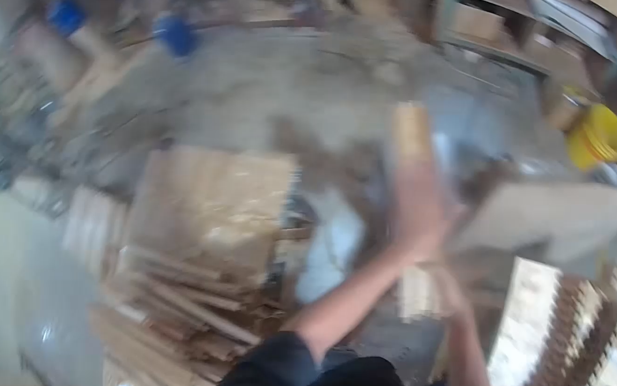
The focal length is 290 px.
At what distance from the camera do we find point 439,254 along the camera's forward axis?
0.497m

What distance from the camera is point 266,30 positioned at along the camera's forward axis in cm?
158.7

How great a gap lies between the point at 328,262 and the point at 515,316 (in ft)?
3.165

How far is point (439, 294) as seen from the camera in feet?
1.586

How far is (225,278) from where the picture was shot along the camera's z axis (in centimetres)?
74.6

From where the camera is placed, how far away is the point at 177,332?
65.3 cm

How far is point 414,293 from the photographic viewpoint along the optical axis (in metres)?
0.496

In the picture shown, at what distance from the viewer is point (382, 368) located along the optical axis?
0.562 m

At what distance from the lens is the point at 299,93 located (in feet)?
5.558

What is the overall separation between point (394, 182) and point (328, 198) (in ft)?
3.242

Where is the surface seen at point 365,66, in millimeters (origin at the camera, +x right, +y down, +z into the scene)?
(345, -810, 1684)

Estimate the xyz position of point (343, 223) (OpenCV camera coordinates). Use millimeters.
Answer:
(184, 159, 1502)

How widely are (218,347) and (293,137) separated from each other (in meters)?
1.228

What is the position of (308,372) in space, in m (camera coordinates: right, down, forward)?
(-0.004, 0.197, 0.275)

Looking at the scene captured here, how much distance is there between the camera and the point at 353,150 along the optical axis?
164.6 centimetres

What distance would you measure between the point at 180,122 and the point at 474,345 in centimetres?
185.4
